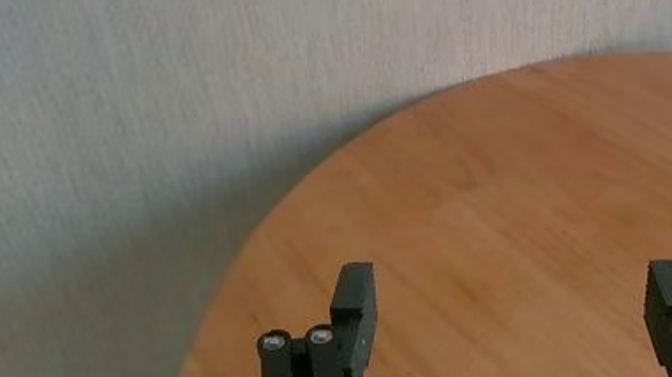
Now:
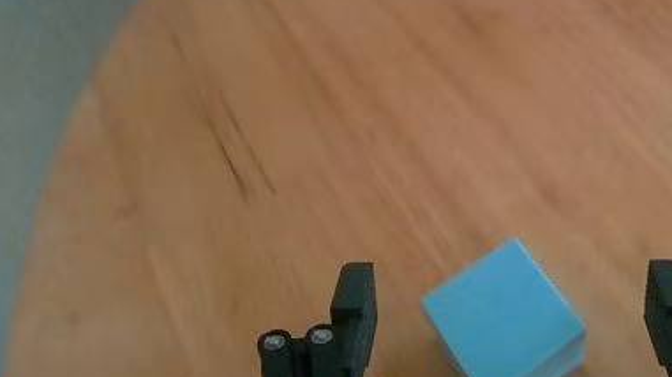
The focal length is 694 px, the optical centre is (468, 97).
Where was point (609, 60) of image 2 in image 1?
[566, 312]
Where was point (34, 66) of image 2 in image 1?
[59, 351]
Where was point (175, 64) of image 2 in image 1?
[256, 333]
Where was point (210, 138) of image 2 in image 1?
out of view
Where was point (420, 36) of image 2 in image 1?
[434, 303]
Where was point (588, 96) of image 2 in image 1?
[555, 337]
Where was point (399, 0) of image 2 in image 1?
[415, 278]
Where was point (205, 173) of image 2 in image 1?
out of view
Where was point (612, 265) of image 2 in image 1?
out of view
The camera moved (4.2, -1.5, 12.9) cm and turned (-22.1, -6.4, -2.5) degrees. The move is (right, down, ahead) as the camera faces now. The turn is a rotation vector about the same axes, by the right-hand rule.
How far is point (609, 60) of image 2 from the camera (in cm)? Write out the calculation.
In image 1: (566, 312)
Lens distortion: small
Without the rotation = (566, 312) rotated by (22.1, 6.4, 2.5) degrees = (638, 45)
Disparity in x = 638 − 609 = 29 px
Pixels from centre = 638 − 468 = 170 px
Depth = (focal length × move right − pixels from centre × move ahead) ÷ disparity = (694 × 4.2 − 170 × 12.9) ÷ 29 = (2914.8 − 2193) ÷ 29 = 721.8 ÷ 29 = 24.9 cm
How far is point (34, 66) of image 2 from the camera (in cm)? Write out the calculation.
In image 1: (59, 351)
Lens distortion: small
Without the rotation = (59, 351) rotated by (22.1, 6.4, 2.5) degrees = (173, 53)
Disparity in x = 173 − 34 = 139 px
Pixels from centre = 173 − 468 = -295 px
Depth = (focal length × move right − pixels from centre × move ahead) ÷ disparity = (694 × 4.2 − (-295) × 12.9) ÷ 139 = (2914.8 − (-3805.5)) ÷ 139 = 6720.3 ÷ 139 = 48.3 cm
